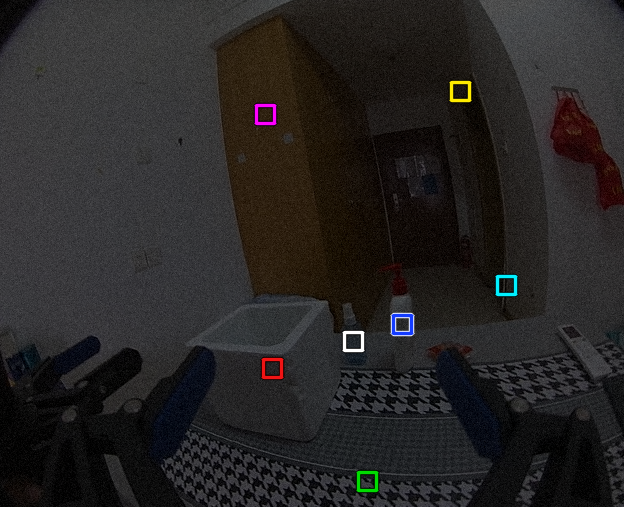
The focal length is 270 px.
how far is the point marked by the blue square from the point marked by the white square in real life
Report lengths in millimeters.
119 millimeters.
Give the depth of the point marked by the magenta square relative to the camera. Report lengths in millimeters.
1533 millimeters.
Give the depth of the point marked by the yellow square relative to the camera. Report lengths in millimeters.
2116 millimeters.
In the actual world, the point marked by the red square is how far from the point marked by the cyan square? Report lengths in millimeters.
2189 millimeters.
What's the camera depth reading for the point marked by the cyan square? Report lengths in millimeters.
1753 millimeters.
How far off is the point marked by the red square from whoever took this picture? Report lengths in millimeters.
298 millimeters.
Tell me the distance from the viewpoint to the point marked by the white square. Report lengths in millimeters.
500 millimeters.
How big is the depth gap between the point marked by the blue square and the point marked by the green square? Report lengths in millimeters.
197 millimeters.
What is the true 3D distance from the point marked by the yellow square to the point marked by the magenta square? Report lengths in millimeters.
2100 millimeters.
